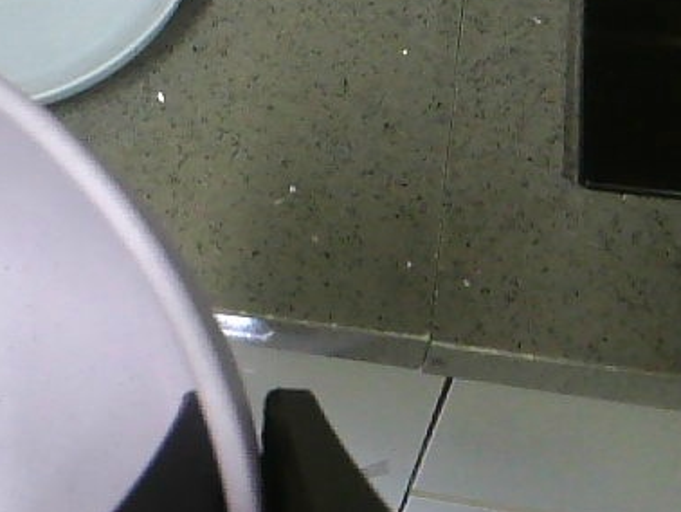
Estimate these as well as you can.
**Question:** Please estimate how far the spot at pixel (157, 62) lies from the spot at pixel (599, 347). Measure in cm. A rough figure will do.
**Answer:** 26

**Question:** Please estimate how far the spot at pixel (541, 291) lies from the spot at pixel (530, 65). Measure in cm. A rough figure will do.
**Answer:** 12

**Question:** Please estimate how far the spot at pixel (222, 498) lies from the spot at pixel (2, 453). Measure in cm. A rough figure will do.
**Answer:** 7

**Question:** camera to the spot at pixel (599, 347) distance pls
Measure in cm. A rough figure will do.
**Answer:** 39

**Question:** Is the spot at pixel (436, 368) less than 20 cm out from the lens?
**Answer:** no

